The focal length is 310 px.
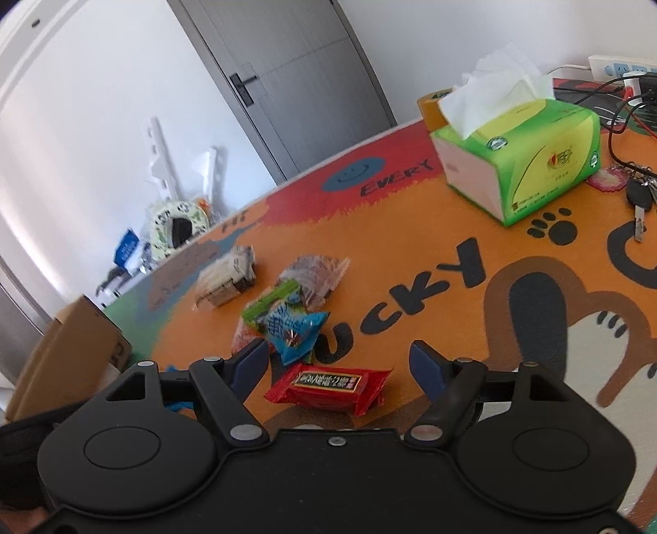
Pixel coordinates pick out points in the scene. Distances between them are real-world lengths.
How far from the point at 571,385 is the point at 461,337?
0.234ft

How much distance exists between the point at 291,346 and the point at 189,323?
0.18 m

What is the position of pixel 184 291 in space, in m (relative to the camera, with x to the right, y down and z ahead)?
(-0.213, 0.028, 0.393)

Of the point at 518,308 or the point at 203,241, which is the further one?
the point at 203,241

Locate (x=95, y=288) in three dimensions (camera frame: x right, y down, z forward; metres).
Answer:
(-2.018, 0.149, 1.984)

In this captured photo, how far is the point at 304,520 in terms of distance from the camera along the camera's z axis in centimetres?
3.5

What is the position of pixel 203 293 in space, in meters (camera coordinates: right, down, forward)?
(-0.140, 0.023, 0.302)

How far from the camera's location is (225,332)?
27.4 cm

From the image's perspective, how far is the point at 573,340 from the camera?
0.409ft

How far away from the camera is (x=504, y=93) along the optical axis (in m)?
0.19

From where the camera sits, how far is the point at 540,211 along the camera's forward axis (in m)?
0.20

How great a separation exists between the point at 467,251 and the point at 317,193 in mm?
262

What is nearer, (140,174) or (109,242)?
(140,174)

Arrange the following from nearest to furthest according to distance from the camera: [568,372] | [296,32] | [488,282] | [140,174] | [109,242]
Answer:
1. [568,372]
2. [488,282]
3. [296,32]
4. [140,174]
5. [109,242]

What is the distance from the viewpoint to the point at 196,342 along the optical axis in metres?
0.28

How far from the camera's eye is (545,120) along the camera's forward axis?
0.17 metres

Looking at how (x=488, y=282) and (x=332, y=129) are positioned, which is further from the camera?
(x=332, y=129)

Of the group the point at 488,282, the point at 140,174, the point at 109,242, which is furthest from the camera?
the point at 109,242

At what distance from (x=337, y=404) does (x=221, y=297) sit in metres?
0.20

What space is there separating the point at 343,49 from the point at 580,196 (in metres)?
1.85

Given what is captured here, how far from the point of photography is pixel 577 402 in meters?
0.06

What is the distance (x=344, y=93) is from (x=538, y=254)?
72.78 inches

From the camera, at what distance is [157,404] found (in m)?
0.06
